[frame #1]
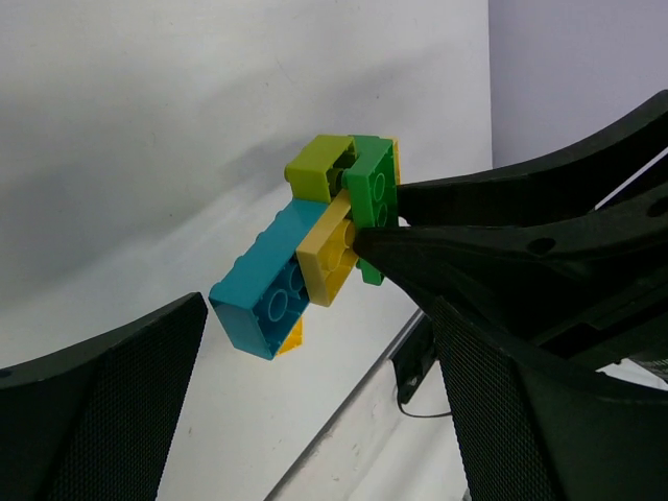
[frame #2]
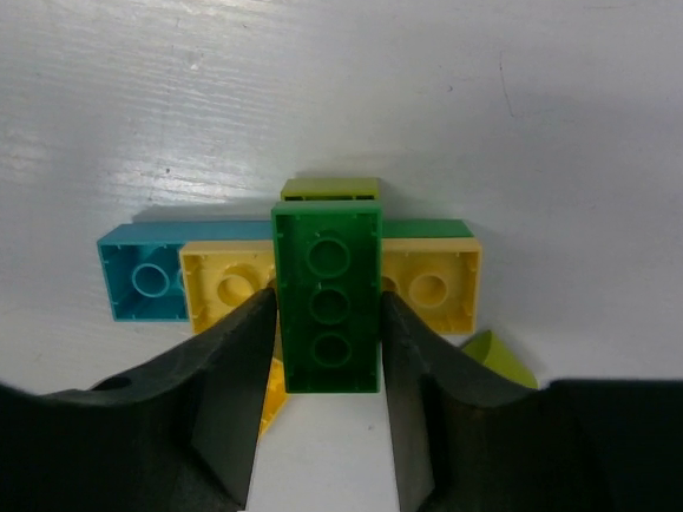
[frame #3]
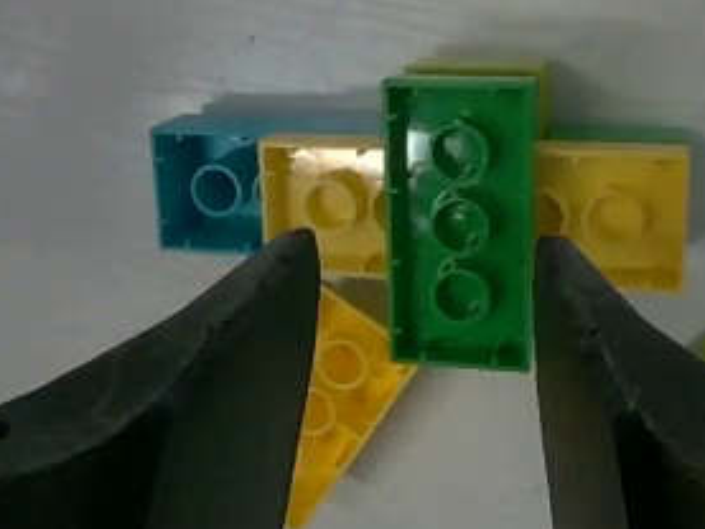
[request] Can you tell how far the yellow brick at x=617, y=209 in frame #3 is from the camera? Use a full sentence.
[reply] In camera coordinates, the yellow brick at x=617, y=209 in frame #3 has a depth of 216 millimeters.
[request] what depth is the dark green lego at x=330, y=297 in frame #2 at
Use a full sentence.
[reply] The camera depth at the dark green lego at x=330, y=297 in frame #2 is 144 millimeters.
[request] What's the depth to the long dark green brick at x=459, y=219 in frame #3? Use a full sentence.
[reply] Measured from the camera, the long dark green brick at x=459, y=219 in frame #3 is 216 millimeters away.
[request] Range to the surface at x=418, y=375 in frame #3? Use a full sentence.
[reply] Along the camera's viewing axis, the surface at x=418, y=375 in frame #3 is 273 millimeters out.
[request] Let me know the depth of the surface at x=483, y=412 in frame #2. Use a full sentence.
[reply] Judging by eye, the surface at x=483, y=412 in frame #2 is 41 millimeters from the camera.
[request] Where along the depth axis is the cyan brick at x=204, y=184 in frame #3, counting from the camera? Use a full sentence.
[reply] The cyan brick at x=204, y=184 in frame #3 has a depth from the camera of 251 millimeters.
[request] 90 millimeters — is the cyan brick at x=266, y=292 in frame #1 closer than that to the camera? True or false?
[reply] false
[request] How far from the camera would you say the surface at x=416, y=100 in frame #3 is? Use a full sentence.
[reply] Judging by eye, the surface at x=416, y=100 in frame #3 is 210 millimeters from the camera.
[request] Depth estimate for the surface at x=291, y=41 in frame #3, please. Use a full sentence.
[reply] The camera depth at the surface at x=291, y=41 in frame #3 is 253 millimeters.
